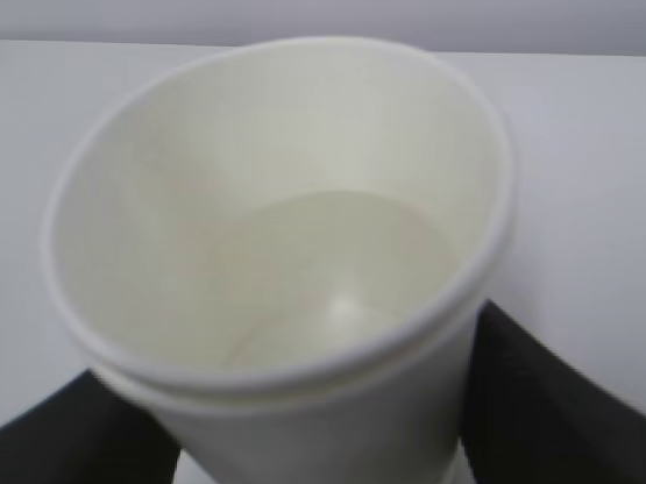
depth at the point at x=533, y=438	8.7 centimeters
the point at x=545, y=213–the point at x=533, y=438 distance	11.6 centimeters
camera depth of the point at x=563, y=464	7.9 centimeters
the point at x=192, y=474 depth (from camera)	15.1 centimeters
more distant of the point at x=545, y=213 / the point at x=438, y=43	the point at x=438, y=43
range offset the point at x=100, y=113 behind the point at x=76, y=428	21.0 centimeters
